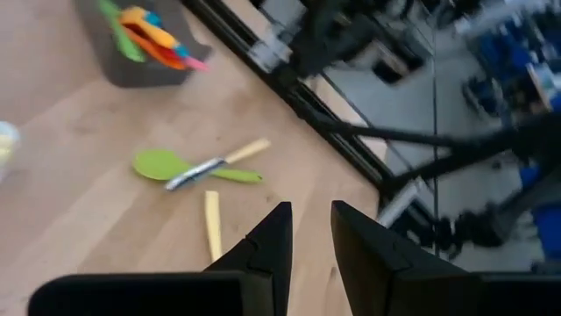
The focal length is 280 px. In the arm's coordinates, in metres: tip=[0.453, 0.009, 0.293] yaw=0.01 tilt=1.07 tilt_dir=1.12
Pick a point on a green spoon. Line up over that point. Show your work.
Green spoon: at (159, 165)
Where the gripper would land: (121, 291)
Gap right in the picture ≈ 0.001 m
Gap up in the picture ≈ 0.152 m
Picture right, in the arm's axes = (cos(yaw), sin(yaw)) = (cos(0.01), sin(0.01)) = (1.000, 0.010)
Picture up, in the arm's axes = (-sin(yaw), cos(yaw)) = (-0.010, 1.000)
Move = gap right × picture right + gap up × picture up = 0.001 × (1.000, 0.010) + 0.152 × (-0.010, 1.000) = (-0.001, 0.152) m
Goal = tip + move = (0.453, 0.009) + (-0.001, 0.152) = (0.452, 0.161) m
Length of the move = √((-0.001)² + 0.152²) = 0.152 m
Lined up to begin with (within 0.02 m)? 0.152 ≥ 0.02, so no
